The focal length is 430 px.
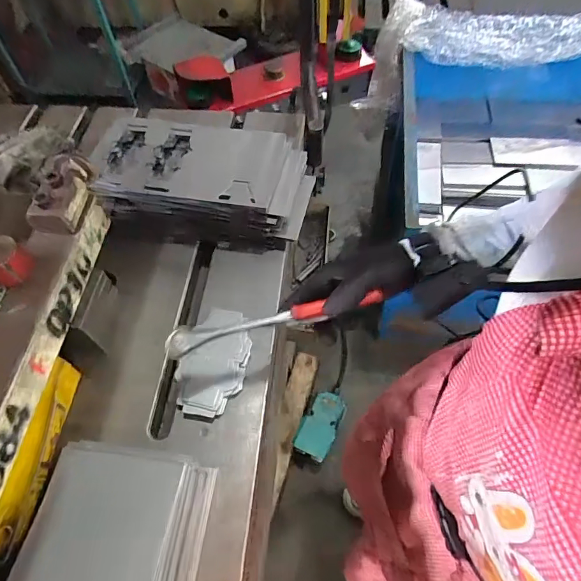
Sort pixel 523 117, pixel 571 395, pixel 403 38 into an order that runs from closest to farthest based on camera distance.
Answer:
pixel 571 395 → pixel 403 38 → pixel 523 117

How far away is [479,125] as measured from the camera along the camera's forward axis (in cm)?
168.8

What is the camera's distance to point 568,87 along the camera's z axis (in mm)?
1687

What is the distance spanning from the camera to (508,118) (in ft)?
5.596

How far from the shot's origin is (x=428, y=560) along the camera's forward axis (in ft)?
1.355

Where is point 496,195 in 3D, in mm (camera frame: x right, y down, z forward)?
(682, -319, 1441)

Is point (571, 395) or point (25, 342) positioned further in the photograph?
point (25, 342)

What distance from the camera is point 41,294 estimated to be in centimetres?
43.0

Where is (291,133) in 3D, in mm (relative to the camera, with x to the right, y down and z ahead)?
(2, -293, 789)

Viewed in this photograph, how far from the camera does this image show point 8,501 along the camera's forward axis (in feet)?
1.360

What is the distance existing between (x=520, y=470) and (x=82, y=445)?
0.402 meters

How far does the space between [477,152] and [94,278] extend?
145.0 cm

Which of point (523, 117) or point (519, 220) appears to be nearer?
point (519, 220)

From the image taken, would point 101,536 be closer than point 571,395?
No

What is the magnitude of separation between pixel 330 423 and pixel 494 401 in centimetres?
108.8

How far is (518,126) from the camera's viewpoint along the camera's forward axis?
5.653 ft

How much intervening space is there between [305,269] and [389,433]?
1.505 ft

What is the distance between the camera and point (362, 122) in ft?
5.134

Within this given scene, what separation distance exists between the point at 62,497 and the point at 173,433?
124 millimetres

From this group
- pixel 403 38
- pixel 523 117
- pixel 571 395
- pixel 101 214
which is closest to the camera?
pixel 571 395

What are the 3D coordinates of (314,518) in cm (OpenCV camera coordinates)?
(6.5, 62.7, 123.9)

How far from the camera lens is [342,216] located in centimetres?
203.1

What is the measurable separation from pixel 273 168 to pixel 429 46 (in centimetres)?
113.3
